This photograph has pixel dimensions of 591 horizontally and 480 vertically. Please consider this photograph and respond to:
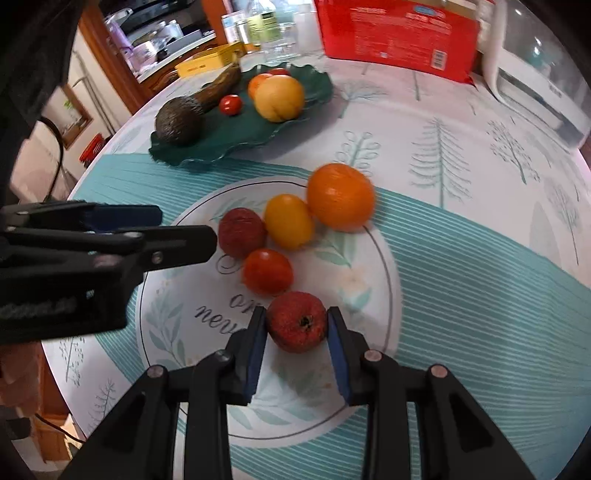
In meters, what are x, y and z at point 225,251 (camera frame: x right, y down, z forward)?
(-0.047, -0.002, 0.143)

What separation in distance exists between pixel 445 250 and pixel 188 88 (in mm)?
555

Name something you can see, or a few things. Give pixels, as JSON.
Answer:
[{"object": "kettle", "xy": [155, 40]}]

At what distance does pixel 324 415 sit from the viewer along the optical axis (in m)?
0.106

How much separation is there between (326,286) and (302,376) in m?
0.057

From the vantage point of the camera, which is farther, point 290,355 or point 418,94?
point 418,94

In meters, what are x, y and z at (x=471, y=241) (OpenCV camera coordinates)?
(0.130, -0.010, 0.131)

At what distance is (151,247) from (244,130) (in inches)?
7.52

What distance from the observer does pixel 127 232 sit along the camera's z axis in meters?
0.068

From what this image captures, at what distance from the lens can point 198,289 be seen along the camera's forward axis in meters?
0.152

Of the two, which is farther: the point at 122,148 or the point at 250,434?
the point at 122,148

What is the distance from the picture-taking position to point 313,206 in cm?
13.3

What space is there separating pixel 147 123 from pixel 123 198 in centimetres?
22.0

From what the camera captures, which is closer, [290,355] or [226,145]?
[290,355]

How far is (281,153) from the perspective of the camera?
0.195 meters

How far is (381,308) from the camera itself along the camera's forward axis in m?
0.126

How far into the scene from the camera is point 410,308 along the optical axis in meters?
0.123

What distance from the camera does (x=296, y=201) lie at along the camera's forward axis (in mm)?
135
